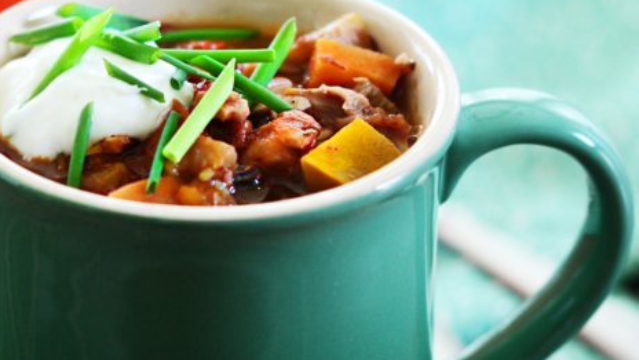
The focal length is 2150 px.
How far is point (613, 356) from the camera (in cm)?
45.3
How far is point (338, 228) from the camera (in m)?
0.339
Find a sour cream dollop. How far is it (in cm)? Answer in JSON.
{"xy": [73, 95], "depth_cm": 35.8}
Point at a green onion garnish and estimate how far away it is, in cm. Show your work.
Position in the image: (225, 54)
Endpoints: (163, 51), (274, 55)
Span in pixels = sqrt((274 - 163)^2 + (55 - 51)^2) = 111 px
Physical span: about 1.9 cm
Distance from the camera = focal length * physical span / span in pixels = 2150 * 1.9 / 111 = 36.8 cm
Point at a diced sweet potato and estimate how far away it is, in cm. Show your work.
Position in the image: (353, 66)
Endpoints: (310, 61), (409, 71)
Span in pixels = sqrt((409 - 310)^2 + (71 - 61)^2) = 100 px
Physical span: about 1.7 cm
Distance from the camera = focal length * physical span / span in pixels = 2150 * 1.7 / 100 = 36.5 cm
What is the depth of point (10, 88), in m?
0.366
